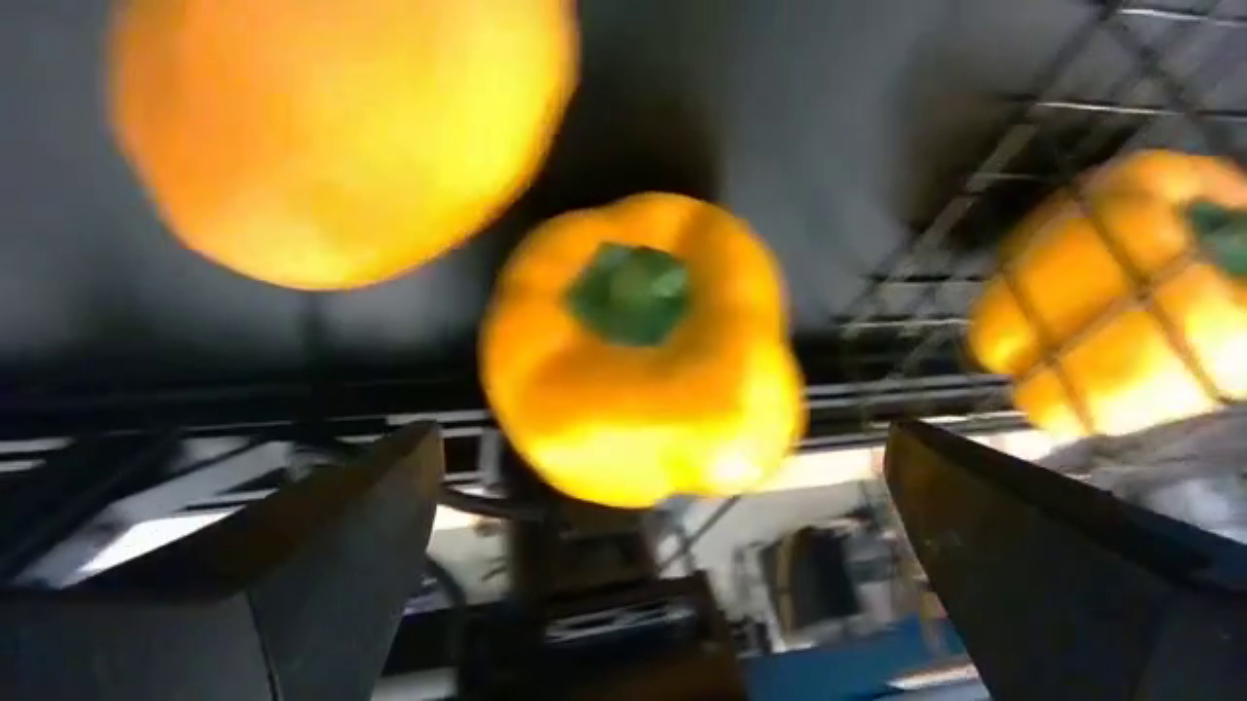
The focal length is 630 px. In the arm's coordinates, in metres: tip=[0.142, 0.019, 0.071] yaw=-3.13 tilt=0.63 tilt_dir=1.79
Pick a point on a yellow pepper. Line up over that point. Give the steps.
Yellow pepper: at (643, 370)
Spot straight below the gripper: (613, 132)
Offset right in the picture ≈ 0.000 m
Offset up in the picture ≈ -0.023 m
Picture right, in the arm's axes = (cos(yaw), sin(yaw)) = (cos(-3.13), sin(-3.13)) = (-1.000, -0.012)
Picture up, in the arm's axes = (-sin(yaw), cos(yaw)) = (0.012, -1.000)
Move = offset right × picture right + offset up × picture up = 0.000 × (-1.000, -0.012) + (-0.023) × (0.012, -1.000) = (0.000, 0.023) m
New position = tip + move = (0.142, 0.019) + (0.000, 0.023) = (0.142, 0.042) m
Length of the move = √(0.000² + 0.023²) = 0.023 m
Lined up already (within 0.02 m)? 0.023 ≥ 0.02, so no
